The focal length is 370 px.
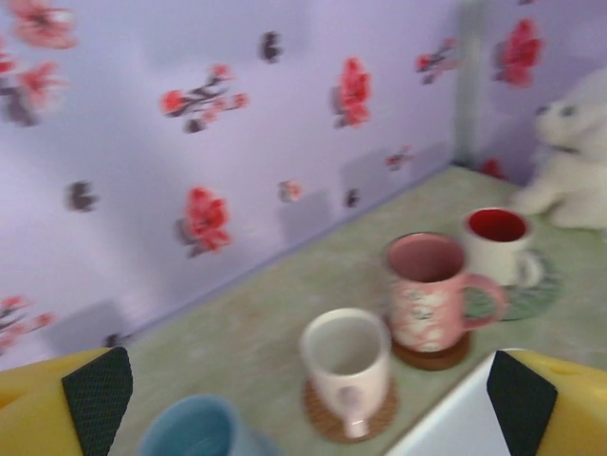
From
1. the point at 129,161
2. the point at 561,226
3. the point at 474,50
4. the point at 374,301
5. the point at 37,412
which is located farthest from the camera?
the point at 474,50

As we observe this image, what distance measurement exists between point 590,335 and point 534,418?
466mm

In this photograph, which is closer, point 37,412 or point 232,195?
point 37,412

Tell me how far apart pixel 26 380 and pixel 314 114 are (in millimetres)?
599

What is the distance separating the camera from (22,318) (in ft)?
1.619

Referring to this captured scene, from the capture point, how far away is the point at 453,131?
0.840 meters

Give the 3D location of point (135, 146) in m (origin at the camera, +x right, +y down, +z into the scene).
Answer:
(-0.224, -0.107, 0.493)

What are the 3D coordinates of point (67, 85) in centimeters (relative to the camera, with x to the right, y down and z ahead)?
(-27.4, -16.5, 42.9)

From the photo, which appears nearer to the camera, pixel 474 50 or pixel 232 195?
pixel 232 195

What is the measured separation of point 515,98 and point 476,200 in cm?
22.0

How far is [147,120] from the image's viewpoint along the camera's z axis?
48.9cm

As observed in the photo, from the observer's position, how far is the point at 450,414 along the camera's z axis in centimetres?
38.3

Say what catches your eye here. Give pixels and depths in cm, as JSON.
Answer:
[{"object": "blue cup", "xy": [194, 428], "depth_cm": 35.3}, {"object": "woven coaster", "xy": [327, 418], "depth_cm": 40.1}, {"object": "white cup", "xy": [346, 365], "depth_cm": 41.3}]

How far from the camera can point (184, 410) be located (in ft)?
1.144

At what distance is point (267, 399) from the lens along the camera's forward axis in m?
0.437

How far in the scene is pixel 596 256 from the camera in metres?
0.530

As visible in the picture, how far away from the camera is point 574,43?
602mm

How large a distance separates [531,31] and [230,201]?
598mm
